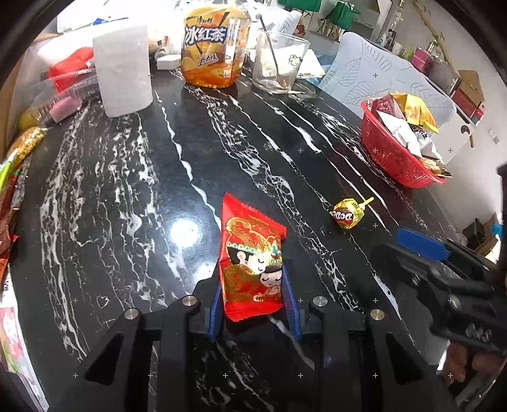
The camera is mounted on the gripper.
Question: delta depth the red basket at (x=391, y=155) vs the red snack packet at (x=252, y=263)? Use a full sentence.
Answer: The camera's distance to the red basket at (x=391, y=155) is greater than its distance to the red snack packet at (x=252, y=263) by 8.9 cm.

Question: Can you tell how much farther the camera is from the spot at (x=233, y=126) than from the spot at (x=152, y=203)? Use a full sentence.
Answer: The depth of the spot at (x=233, y=126) exceeds that of the spot at (x=152, y=203) by 6.9 cm.

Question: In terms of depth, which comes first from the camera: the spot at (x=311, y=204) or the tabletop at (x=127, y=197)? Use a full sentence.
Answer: When the spot at (x=311, y=204) and the tabletop at (x=127, y=197) are compared by distance to the camera, the closer is the tabletop at (x=127, y=197).

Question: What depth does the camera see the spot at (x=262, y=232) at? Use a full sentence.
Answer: The spot at (x=262, y=232) lies at roughly 11.9 cm from the camera.

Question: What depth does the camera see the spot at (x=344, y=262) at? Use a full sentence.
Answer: The spot at (x=344, y=262) appears at a camera distance of 14.6 cm.

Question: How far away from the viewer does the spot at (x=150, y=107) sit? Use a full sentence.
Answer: The spot at (x=150, y=107) appears at a camera distance of 21.3 cm.

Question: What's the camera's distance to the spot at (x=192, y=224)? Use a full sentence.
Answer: The distance from the camera to the spot at (x=192, y=224) is 14.0 cm.

